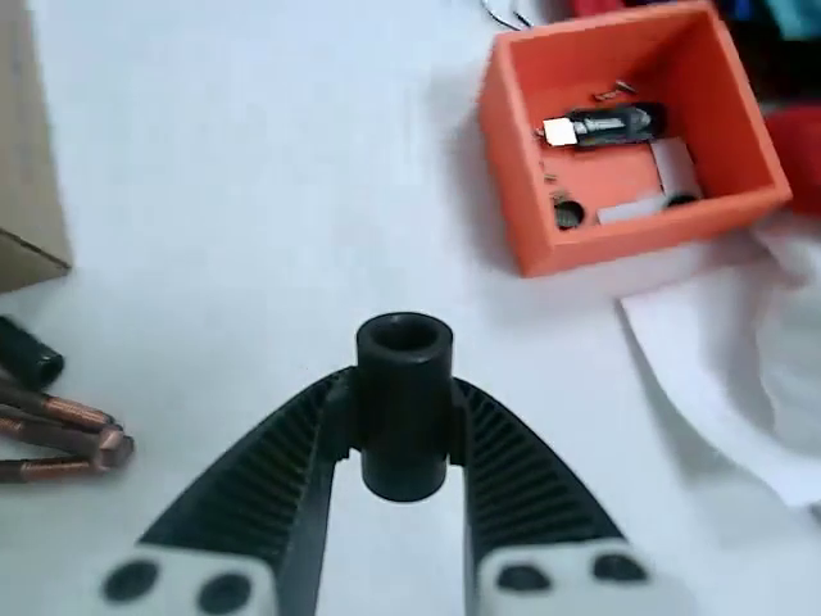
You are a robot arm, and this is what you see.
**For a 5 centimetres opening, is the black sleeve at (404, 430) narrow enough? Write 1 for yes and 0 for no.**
1

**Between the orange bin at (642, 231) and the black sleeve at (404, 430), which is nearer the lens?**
The nearer one is the black sleeve.

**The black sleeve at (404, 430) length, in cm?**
It's 4.3 centimetres long.

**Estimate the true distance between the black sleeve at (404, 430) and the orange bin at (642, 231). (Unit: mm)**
Close to 152 millimetres.

